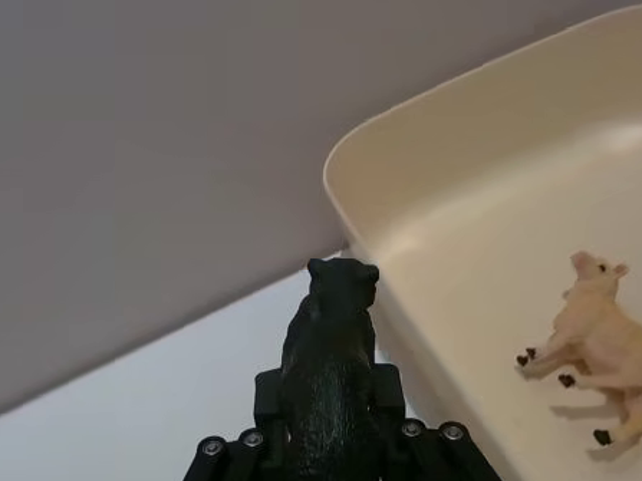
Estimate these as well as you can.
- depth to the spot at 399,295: 32 centimeters
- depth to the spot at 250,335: 34 centimeters
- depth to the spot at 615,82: 37 centimeters
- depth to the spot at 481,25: 33 centimeters
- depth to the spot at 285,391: 15 centimeters
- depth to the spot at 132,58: 27 centimeters
